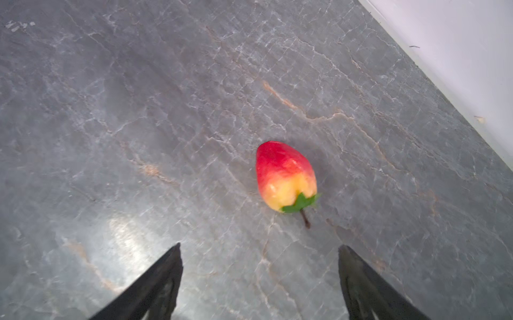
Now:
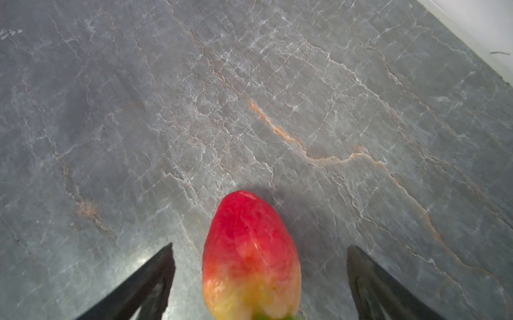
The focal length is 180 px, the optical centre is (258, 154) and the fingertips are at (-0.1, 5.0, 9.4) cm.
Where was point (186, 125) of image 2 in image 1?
[217, 102]
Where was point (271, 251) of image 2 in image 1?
[302, 163]
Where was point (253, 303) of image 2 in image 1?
[296, 188]
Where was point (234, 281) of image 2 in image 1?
[284, 179]
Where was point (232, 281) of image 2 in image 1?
[283, 179]
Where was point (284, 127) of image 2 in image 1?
[289, 99]
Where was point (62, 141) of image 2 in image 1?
[112, 121]
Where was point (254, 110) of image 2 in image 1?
[267, 88]
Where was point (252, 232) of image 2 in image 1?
[288, 156]
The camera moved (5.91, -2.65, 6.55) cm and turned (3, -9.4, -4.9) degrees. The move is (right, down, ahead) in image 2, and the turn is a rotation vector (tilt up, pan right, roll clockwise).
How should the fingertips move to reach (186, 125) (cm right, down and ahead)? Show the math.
Match in image 1: (217, 102)
Lens distortion: small
With the camera's turn undone = (217, 102) rotated by (-3, 9.4, 4.9) degrees = (252, 111)
Parallax in x = 252 - 186 = 66 px
Pixels from centre = 252 - 258 = -6 px
Depth = (focal length · move right - pixels from centre · move ahead) / parallax = (180 · 5.91 - (-6) · 6.55) / 66 = (1063.8 - (-39.3)) / 66 = 1103.1 / 66 = 16.7 cm
Right of the camera ≈ -6.8 cm
Down from the camera ≈ -2.5 cm
Offset = (right, down, depth) - fingertips = (-6.8, -2.5, 16.7) - (-0.1, 5.0, 9.4) = (-6.7, -7.5, 7.3) cm
Is that point where the fingertips would close? no
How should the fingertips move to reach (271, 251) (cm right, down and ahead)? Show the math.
Match in image 1: (302, 163)
Lens distortion: small
With the camera's turn undone = (302, 163) rotated by (-3, 9.4, 4.9) degrees = (334, 179)
Parallax in y = 179 - 251 = -72 px
Pixels from centre = 179 - 154 = 25 px
Depth = (focal length · move down - pixels from centre · move ahead) / parallax = (180 · (-2.65) - 25 · 6.55) / (-72) = (-477 - 163.75) / (-72) = -640.75 / (-72) = 8.9 cm
Right of the camera ≈ 0.6 cm
Down from the camera ≈ 4.5 cm
Offset = (right, down, depth) - fingertips = (0.6, 4.5, 8.9) - (-0.1, 5.0, 9.4) = (0.7, -0.5, -0.5) cm
Is that point where the fingertips would close? yes
